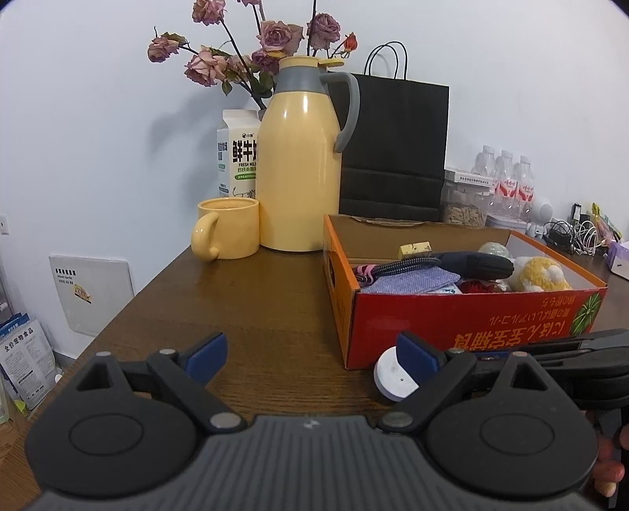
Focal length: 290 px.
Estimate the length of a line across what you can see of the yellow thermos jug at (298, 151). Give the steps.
Physical span ≈ 13.2 cm
Edge pixels: (257, 143), (341, 161)
Apparent span = √((341 - 257)² + (161 - 143)²) = 86 px
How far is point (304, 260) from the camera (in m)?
0.433
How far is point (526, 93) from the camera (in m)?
0.546
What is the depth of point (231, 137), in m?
0.470
